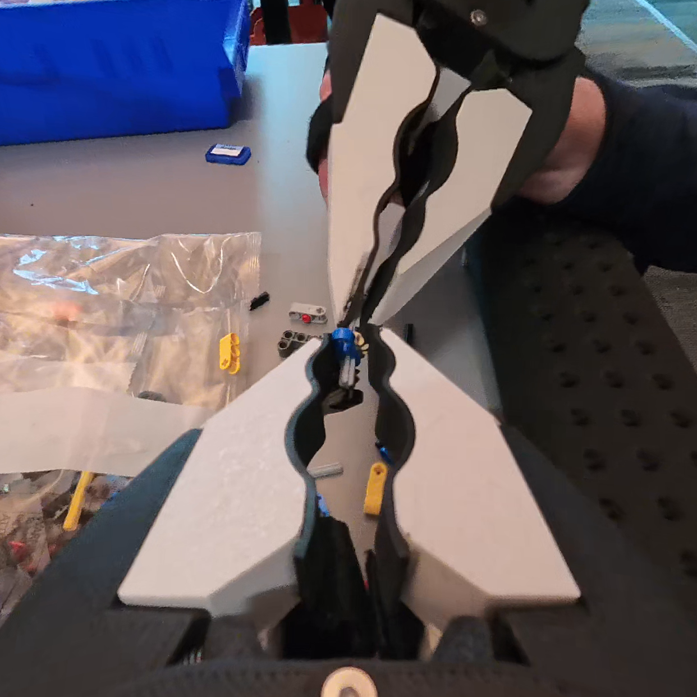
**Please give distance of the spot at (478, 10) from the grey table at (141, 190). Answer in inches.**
12.2

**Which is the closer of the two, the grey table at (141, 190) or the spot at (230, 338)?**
spot at (230, 338)

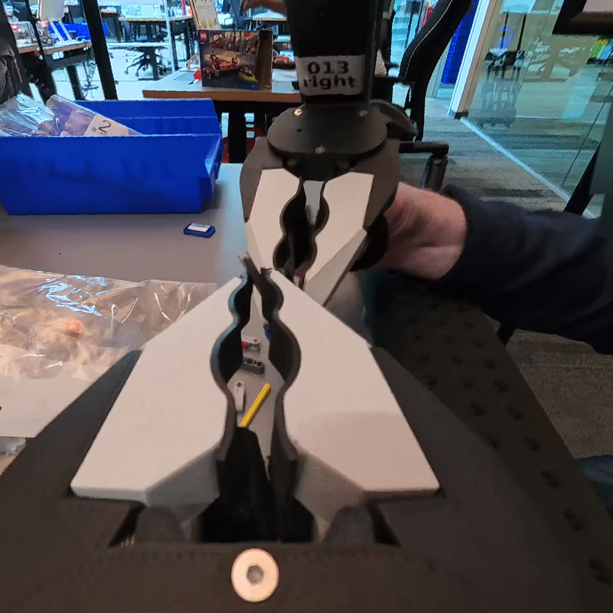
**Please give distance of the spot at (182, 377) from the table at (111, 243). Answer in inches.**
16.2

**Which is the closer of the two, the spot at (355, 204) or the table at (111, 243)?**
spot at (355, 204)

